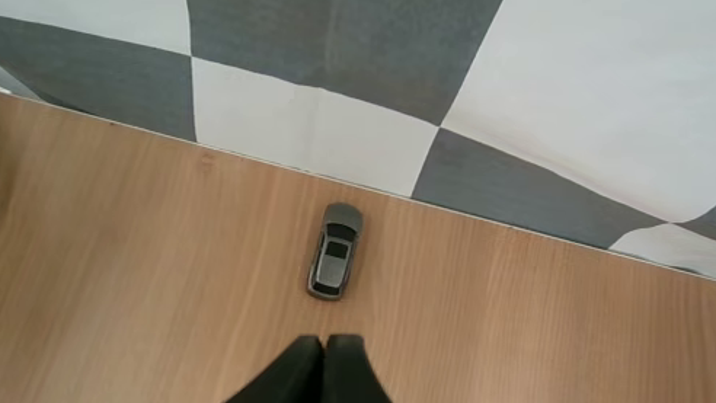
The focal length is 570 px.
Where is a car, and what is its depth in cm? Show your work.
Location: (341, 229)
Endpoints: (323, 299), (347, 204)
Size in the image = √((347 - 323)² + (299 - 204)²) = 98 px
True size ≈ 6.7 cm
Distance from the camera = focal length · true size / size in the image = 570 · 6.7 / 98 = 39.0 cm
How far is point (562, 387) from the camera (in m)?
0.393
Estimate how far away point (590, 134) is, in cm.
30.3
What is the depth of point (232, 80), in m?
0.349
